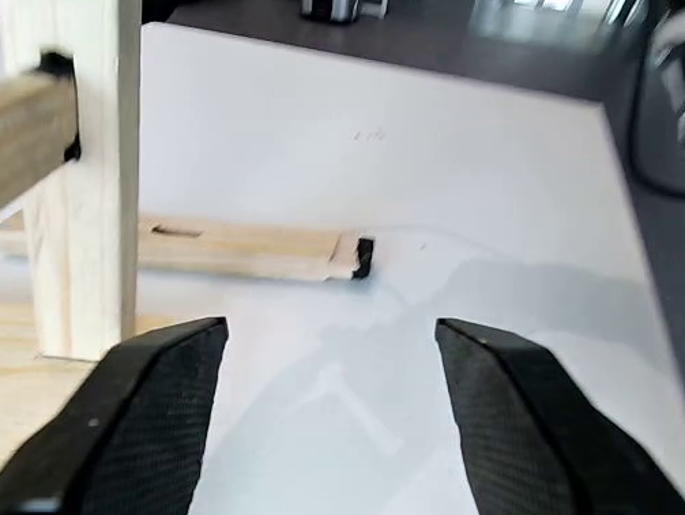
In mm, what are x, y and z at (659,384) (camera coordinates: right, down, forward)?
(186, 75, 243)

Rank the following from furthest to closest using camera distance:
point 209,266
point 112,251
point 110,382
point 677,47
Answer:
point 209,266, point 677,47, point 112,251, point 110,382

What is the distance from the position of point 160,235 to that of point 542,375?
0.838 ft

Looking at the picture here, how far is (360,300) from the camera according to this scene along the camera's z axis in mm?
268

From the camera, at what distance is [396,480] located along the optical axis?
0.180 metres

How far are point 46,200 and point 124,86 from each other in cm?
5.2

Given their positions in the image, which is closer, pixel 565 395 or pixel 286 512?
pixel 565 395

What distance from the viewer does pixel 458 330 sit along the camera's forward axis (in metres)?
0.089

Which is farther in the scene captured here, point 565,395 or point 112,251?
point 112,251

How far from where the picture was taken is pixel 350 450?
18.8cm

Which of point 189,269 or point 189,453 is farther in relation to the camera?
point 189,269

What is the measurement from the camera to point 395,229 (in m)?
0.332

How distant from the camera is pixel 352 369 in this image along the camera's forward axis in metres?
0.224

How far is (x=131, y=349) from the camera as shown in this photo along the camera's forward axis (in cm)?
6.9

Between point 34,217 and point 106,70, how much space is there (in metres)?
0.064

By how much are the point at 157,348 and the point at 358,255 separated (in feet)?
0.709

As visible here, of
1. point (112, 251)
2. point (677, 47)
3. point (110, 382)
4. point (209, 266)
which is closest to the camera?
point (110, 382)

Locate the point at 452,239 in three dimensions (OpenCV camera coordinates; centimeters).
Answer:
(8.6, -1.4, 33.0)

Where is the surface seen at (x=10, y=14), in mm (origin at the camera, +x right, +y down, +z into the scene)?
(-101, -73, 129)

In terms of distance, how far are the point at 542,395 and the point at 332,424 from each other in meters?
0.154

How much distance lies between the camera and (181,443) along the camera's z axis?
7.0 cm

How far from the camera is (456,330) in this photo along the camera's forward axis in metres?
0.090

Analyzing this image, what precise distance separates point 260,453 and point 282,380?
4.1 cm
